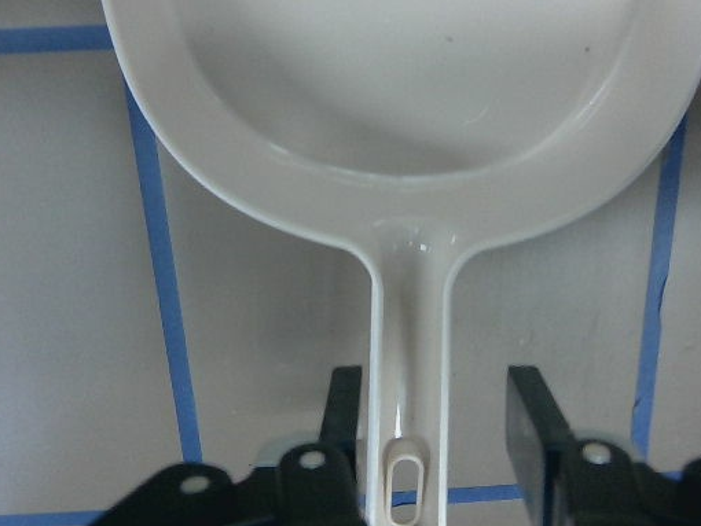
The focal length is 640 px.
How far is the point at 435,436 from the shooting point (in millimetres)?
243

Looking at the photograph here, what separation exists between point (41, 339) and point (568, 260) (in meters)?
0.257

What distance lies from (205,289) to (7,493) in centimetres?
16.0

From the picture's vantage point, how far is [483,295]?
1.025ft

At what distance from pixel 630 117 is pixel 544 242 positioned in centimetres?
7.0

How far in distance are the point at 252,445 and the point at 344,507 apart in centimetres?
26.3

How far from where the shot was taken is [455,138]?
0.282 meters

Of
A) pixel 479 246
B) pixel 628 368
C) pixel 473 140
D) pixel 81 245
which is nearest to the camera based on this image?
pixel 479 246

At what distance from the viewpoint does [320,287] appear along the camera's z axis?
1.021 feet

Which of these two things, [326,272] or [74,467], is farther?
[74,467]

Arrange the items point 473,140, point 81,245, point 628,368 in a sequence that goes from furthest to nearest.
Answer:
point 628,368 > point 81,245 > point 473,140

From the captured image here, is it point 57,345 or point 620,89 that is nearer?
point 620,89

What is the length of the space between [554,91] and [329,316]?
14.8 cm

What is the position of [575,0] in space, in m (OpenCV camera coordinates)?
(0.095, -0.111, 0.262)

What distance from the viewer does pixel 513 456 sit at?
149 millimetres

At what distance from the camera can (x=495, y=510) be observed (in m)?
0.356

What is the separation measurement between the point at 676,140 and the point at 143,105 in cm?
23.1

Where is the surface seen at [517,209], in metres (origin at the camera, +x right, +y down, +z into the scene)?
(0.072, -0.023, 0.272)

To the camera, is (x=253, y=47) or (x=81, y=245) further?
(x=81, y=245)

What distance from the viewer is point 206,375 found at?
0.327m

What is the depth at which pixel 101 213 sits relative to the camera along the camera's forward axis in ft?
0.982

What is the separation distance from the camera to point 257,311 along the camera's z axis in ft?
1.035

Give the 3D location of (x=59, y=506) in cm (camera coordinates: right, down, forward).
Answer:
(-15.3, 12.9, 35.5)
